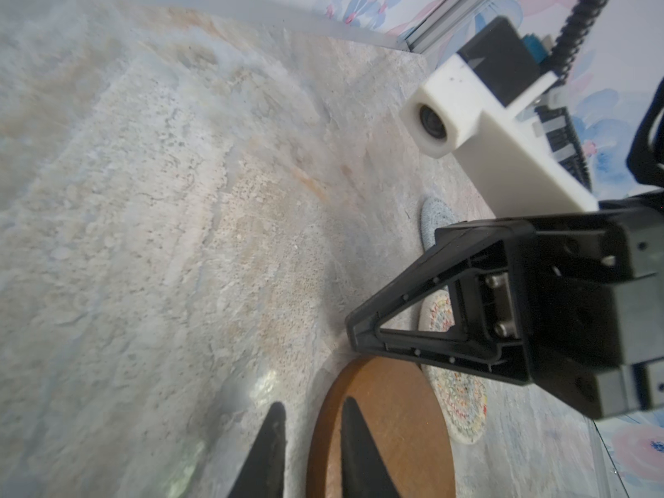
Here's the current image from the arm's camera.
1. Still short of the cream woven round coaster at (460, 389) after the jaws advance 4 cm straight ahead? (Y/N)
Y.
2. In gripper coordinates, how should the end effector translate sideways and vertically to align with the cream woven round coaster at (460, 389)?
11.8 cm right / 9.3 cm down.
